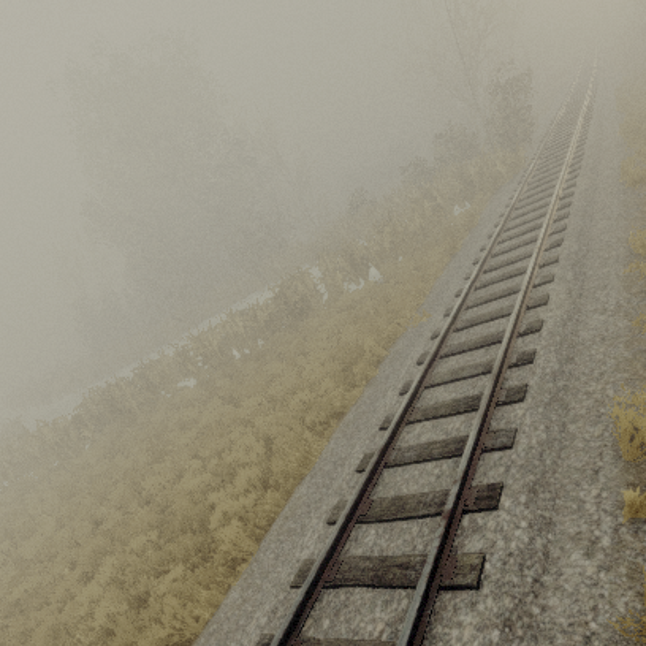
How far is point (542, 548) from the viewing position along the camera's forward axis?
4582mm

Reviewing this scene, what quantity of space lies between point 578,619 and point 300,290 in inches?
706

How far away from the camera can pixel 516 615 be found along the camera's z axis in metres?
4.03

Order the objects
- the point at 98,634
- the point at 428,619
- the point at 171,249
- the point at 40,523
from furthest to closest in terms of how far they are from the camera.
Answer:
the point at 171,249 → the point at 40,523 → the point at 98,634 → the point at 428,619

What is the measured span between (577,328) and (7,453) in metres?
24.4

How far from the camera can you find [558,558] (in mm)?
4418

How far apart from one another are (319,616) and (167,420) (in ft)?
47.0

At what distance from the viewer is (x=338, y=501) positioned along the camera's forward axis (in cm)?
699

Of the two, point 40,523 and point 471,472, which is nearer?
point 471,472

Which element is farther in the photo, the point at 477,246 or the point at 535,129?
the point at 535,129

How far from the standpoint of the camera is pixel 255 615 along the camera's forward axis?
5991 mm

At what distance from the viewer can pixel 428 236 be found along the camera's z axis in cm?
2188

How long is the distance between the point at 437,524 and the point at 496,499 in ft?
2.46

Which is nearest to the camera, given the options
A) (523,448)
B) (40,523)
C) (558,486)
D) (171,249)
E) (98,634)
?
(558,486)

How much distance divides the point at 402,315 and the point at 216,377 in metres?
8.22

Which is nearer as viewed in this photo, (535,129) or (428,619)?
(428,619)

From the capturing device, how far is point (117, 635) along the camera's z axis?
23.8ft

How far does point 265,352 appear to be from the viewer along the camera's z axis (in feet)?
60.7

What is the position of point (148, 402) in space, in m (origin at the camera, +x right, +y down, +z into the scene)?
(-7.01, 3.38, 21.18)

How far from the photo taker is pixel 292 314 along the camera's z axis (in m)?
21.2
